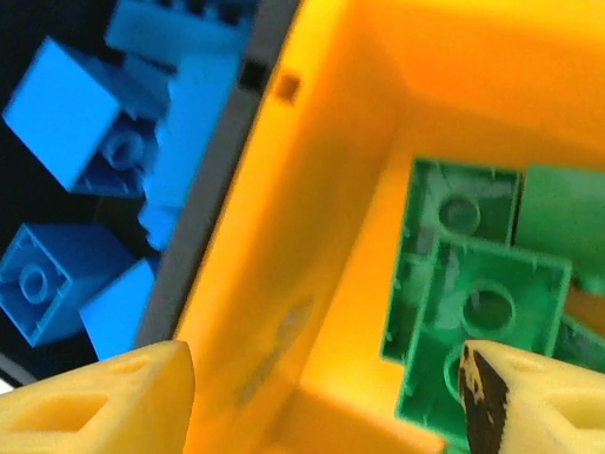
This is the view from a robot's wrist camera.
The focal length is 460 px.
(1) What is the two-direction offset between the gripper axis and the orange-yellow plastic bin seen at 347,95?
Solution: 6 millimeters to the right, 43 millimeters up
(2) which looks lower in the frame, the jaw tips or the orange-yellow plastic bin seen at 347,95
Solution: The jaw tips
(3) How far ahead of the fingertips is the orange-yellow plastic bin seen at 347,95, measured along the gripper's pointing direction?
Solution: Around 45 millimeters
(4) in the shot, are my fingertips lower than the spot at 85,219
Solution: Yes
